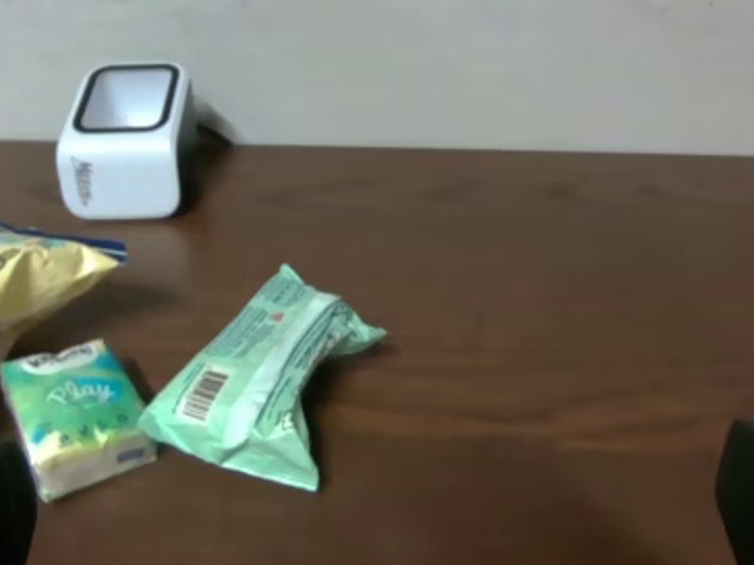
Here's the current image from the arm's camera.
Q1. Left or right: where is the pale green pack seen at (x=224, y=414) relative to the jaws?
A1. Left, judging by the image.

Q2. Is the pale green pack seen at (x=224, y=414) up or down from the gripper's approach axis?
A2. Shift down.

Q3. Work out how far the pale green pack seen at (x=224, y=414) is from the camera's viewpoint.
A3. I'd estimate 11.5 inches.

